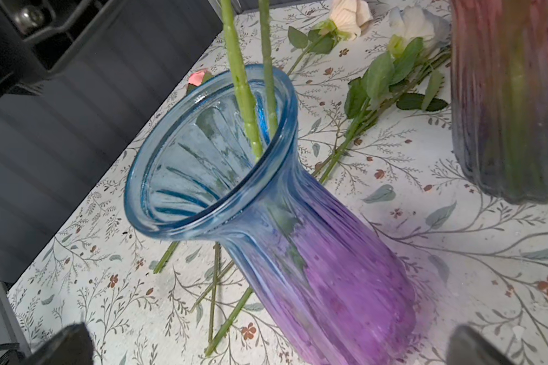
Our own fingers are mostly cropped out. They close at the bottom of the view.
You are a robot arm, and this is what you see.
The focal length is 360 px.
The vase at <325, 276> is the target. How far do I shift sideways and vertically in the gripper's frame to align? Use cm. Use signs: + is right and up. (3.5, -7.5)
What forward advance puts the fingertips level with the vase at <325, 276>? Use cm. 9.4
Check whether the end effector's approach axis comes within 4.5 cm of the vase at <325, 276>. No
